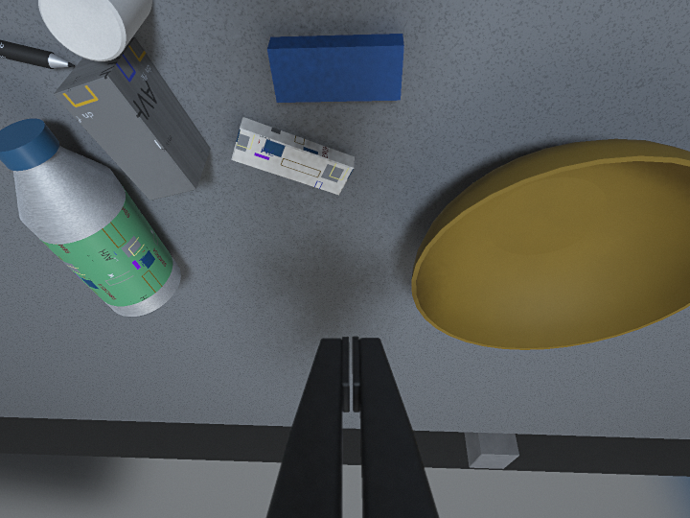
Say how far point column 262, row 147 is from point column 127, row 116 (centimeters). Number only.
7.4
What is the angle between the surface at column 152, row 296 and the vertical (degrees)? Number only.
46
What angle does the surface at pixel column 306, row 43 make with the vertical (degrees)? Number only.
1
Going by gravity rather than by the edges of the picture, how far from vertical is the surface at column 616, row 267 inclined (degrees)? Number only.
50
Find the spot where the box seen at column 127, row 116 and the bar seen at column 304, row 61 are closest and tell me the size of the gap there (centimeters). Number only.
5.9
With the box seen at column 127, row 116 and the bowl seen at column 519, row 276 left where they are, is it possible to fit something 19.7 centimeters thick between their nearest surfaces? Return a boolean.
false
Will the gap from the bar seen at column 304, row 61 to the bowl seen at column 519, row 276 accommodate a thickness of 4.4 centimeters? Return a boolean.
true
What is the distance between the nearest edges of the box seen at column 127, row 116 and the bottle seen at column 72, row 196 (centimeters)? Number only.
2.7
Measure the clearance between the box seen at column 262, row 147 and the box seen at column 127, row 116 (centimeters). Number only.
1.5
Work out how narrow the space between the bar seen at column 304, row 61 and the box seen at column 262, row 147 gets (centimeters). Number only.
2.5
